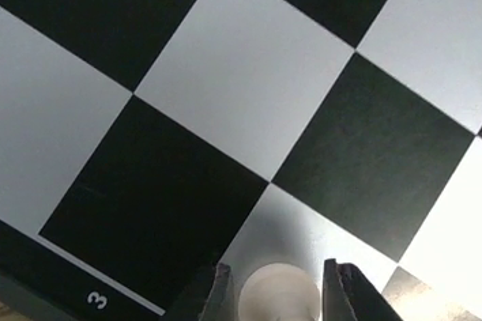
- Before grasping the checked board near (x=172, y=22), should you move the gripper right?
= no
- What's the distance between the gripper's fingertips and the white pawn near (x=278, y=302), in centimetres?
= 0.3
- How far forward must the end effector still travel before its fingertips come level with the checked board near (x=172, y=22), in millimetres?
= 28
